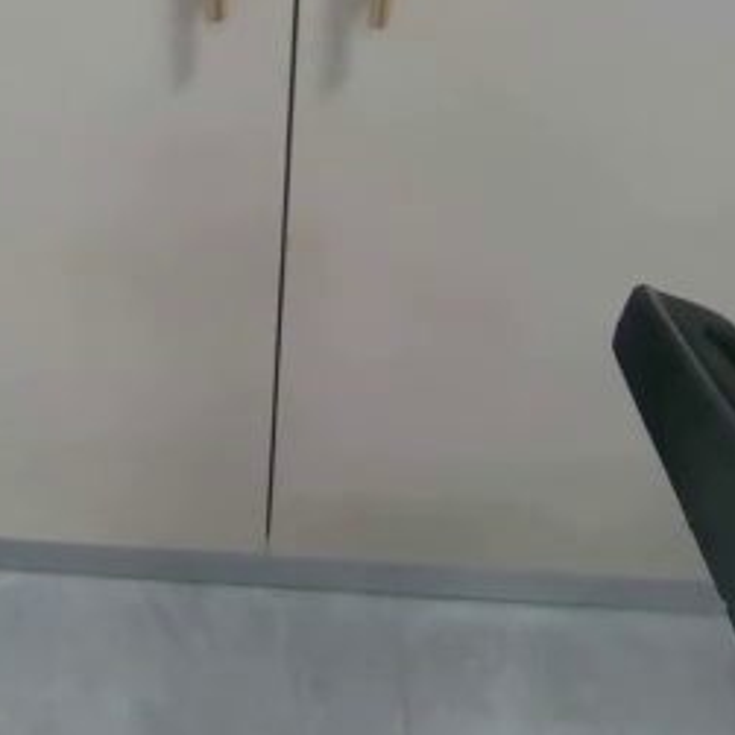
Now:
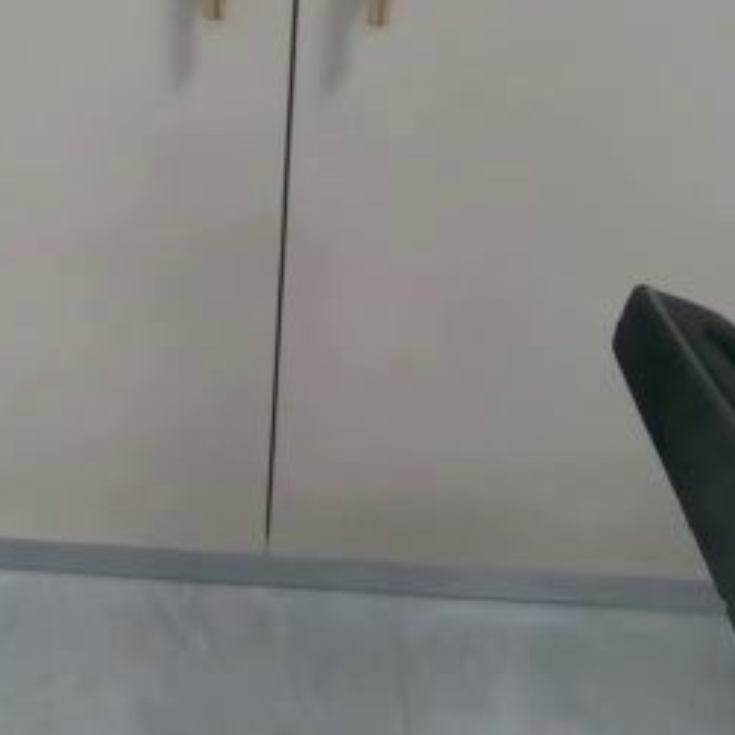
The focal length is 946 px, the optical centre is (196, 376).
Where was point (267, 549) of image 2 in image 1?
[268, 549]
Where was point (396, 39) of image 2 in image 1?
[397, 41]
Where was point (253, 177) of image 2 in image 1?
[253, 178]
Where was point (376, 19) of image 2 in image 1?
[376, 20]
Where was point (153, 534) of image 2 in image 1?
[154, 535]
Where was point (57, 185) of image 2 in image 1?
[58, 187]
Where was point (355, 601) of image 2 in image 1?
[355, 602]
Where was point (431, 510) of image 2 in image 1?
[431, 511]
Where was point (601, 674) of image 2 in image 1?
[601, 675]
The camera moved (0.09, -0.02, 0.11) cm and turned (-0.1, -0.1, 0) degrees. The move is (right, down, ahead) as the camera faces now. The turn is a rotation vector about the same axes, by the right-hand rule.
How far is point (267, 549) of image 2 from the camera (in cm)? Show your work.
Same point in image 1: (268, 549)
Lens distortion: small
With the camera's turn undone = (268, 549) rotated by (0.1, 0.1, 0) degrees = (270, 547)
Disparity in x = 270 - 267 = 3 px, too small to triangulate
Depth ≈ 76.7 cm
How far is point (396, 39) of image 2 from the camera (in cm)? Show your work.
Same point in image 1: (397, 41)
Lens distortion: small
With the camera's turn undone = (397, 41) rotated by (0.1, 0.1, 0) degrees = (399, 39)
Disparity in x = 399 - 396 = 3 px, too small to triangulate
Depth ≈ 49.5 cm
